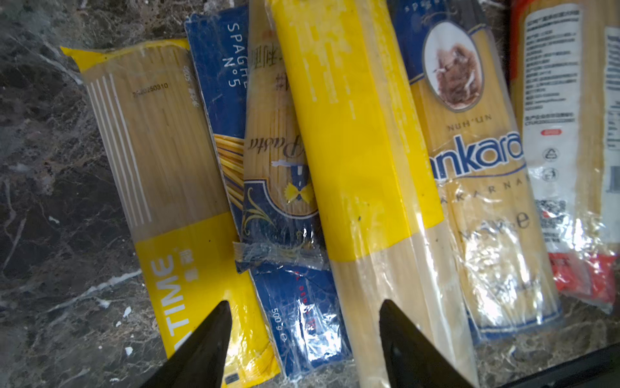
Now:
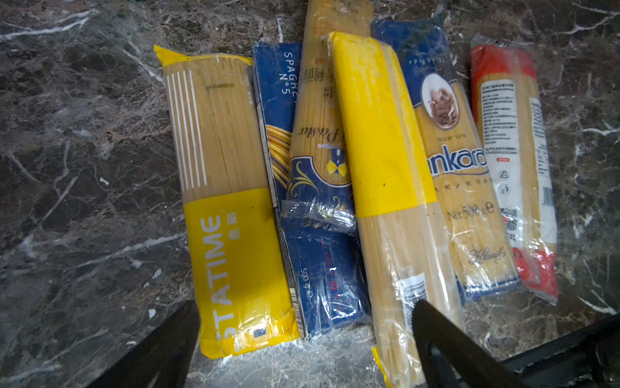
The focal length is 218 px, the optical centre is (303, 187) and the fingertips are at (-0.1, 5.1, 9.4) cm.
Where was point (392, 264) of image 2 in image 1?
[377, 314]
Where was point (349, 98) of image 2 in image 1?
[300, 97]
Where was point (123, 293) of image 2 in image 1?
[97, 333]
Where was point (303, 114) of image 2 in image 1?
[252, 119]
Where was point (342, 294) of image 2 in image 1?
[322, 334]
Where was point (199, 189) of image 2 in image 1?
[145, 227]
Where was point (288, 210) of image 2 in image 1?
[241, 255]
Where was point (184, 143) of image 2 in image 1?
[119, 171]
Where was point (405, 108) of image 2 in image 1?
[395, 90]
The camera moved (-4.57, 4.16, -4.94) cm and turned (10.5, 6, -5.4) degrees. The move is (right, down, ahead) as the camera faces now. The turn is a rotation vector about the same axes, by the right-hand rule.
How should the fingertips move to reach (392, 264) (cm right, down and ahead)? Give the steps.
Match in image 1: (377, 314)
Lens distortion: small
Corrected for the turn = (377, 314) rotated by (-10.5, -6, 5.4) degrees = (345, 376)
Shift in y = 376 - 264 = 112 px
Pixels from centre = 376 - 187 = 189 px
Depth = (focal length × move down - pixels from centre × move ahead) / shift = (218 × 4.16 - 189 × (-4.94)) / 112 = (906.88 - (-933.66)) / 112 = 1840.54 / 112 = 16.4 cm
Right of the camera ≈ 6.7 cm
Down from the camera ≈ 5.4 cm
Offset = (right, down, depth) - fingertips = (6.7, 5.4, 16.4) - (-0.1, 5.1, 9.4) = (6.8, 0.3, 7.0) cm
If I closed now, would that point be between the fingertips? no
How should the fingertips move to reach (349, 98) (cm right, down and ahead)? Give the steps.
Match in image 1: (300, 97)
Lens distortion: small
Corrected for the turn = (300, 97) rotated by (-10.5, -6, 5.4) degrees = (284, 140)
Shift in x = 284 - 349 = -65 px
Pixels from centre = 284 - 303 = -19 px
Depth = (focal length × move right - pixels from centre × move ahead) / shift = (218 × (-4.57) - (-19) × (-4.94)) / (-65) = (-996.26 - 93.86) / (-65) = -1090.12 / (-65) = 16.8 cm
Right of the camera ≈ 3.5 cm
Down from the camera ≈ -6.4 cm
Offset = (right, down, depth) - fingertips = (3.5, -6.4, 16.8) - (-0.1, 5.1, 9.4) = (3.6, -11.5, 7.4) cm
If I closed now, would that point be between the fingertips? no
